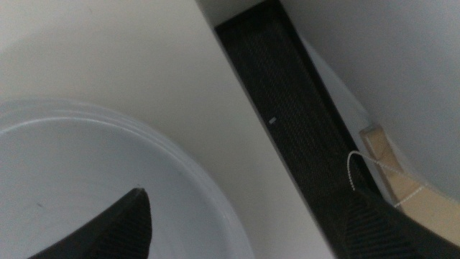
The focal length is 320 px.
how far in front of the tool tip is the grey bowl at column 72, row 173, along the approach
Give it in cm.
roughly 4.8 cm
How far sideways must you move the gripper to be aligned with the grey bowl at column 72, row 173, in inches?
left: 3.4 in
